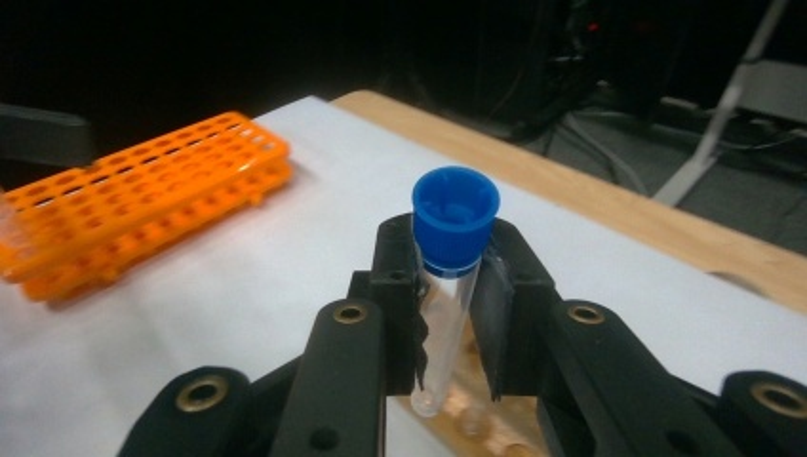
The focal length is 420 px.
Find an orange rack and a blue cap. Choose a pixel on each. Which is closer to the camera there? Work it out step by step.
Orange rack: at (101, 214), depth: about 33.5 cm
Blue cap: at (455, 195), depth: about 7.1 cm
Comparison: 7.1 < 33.5
Closer: blue cap
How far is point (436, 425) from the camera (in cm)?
23.1
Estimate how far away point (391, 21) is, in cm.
152.8
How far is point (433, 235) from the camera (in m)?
0.07
